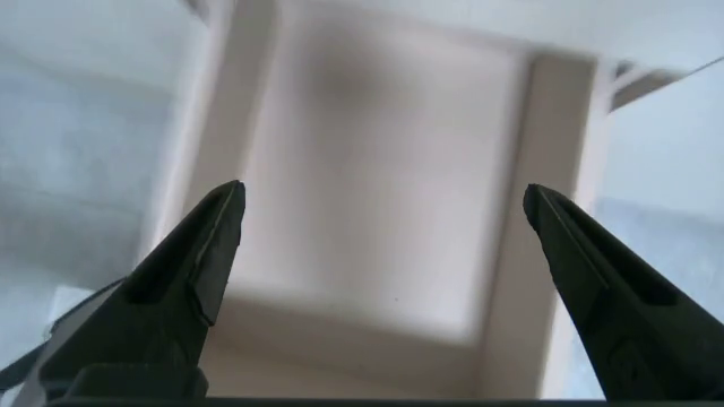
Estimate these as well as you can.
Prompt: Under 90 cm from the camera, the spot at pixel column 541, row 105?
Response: yes

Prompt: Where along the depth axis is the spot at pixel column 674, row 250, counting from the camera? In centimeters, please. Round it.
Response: The depth is 80 cm.

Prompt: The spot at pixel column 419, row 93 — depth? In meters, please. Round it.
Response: 0.44 m or so.

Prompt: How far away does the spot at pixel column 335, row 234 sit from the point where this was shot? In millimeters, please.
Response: Maybe 452 mm.

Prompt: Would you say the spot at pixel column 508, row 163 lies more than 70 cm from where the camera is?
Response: no

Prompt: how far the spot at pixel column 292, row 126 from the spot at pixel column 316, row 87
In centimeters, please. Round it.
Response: Roughly 5 cm in a straight line.

